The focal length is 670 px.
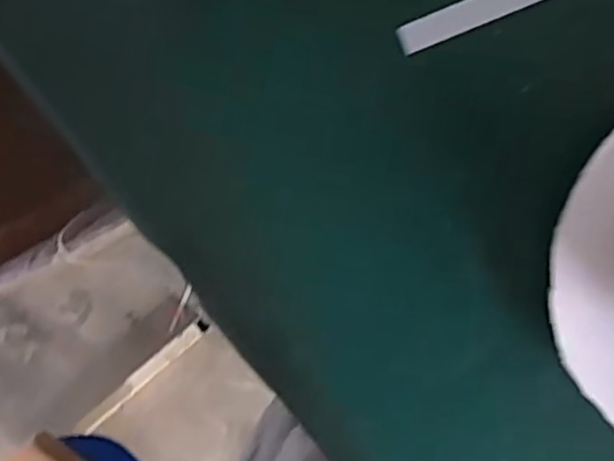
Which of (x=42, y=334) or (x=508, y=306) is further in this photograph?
(x=42, y=334)

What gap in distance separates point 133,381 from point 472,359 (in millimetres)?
966

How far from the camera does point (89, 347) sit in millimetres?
1243

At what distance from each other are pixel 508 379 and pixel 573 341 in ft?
0.12

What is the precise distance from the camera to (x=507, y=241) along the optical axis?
320 millimetres

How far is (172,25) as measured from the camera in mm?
342

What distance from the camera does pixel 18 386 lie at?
1296 millimetres

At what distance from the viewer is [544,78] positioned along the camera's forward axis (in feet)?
1.00

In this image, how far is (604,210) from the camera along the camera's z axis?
0.29m

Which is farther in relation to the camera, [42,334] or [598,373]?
[42,334]

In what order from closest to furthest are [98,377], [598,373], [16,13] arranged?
[598,373]
[16,13]
[98,377]

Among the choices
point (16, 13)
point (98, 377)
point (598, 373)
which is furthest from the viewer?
point (98, 377)

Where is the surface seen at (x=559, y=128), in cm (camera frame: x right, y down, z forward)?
(12.0, -4.8, 30.7)

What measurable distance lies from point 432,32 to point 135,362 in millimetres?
1003

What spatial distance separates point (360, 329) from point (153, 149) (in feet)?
0.47

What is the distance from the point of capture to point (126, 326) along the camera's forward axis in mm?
1191

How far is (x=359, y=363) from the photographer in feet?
1.14

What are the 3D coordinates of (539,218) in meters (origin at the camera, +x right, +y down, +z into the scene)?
(0.112, -0.005, 0.313)

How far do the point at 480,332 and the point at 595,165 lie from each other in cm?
9.8

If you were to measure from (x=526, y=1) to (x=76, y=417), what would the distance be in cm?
105.7

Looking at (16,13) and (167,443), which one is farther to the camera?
(167,443)

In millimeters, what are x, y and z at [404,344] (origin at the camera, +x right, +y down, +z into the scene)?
(49, 57, 340)

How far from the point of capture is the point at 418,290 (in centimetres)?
33.3
